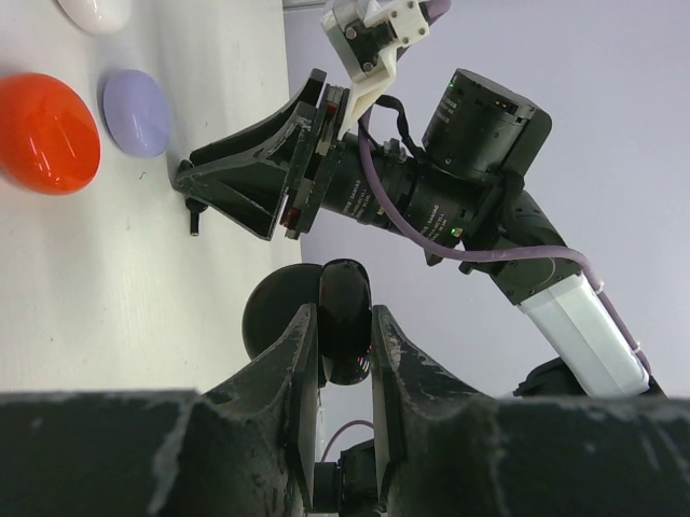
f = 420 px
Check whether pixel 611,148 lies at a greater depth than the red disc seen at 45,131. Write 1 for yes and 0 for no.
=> 1
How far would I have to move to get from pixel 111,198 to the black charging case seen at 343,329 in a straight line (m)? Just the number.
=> 0.171
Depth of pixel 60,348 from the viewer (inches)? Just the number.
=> 7.5
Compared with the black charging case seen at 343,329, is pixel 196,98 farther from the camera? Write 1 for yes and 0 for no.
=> 1
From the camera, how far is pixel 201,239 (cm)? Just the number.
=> 34.8
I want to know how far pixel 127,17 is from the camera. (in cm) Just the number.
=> 22.5
